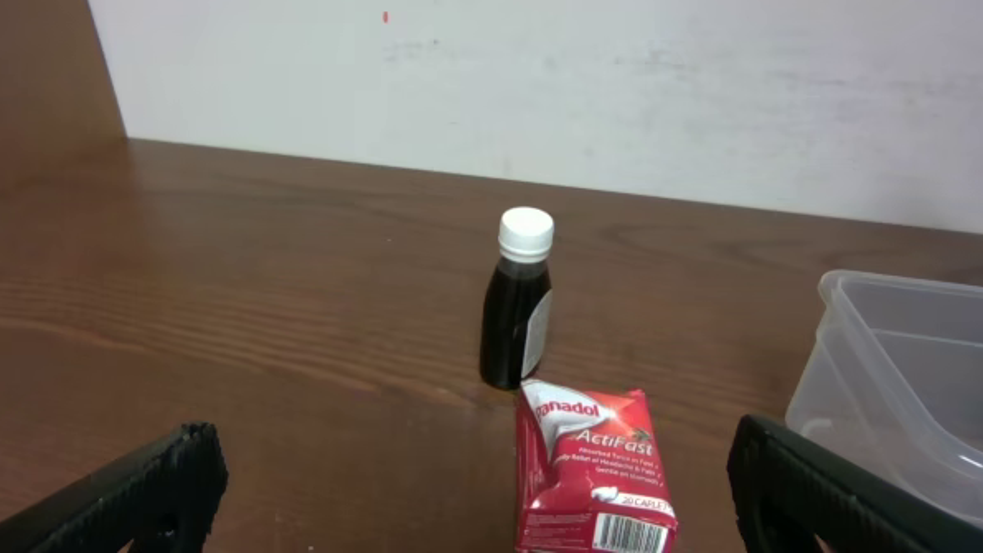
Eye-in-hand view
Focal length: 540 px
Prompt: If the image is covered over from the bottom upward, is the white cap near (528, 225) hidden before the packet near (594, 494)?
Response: No.

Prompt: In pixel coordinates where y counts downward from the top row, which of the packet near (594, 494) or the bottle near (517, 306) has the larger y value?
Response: The packet.

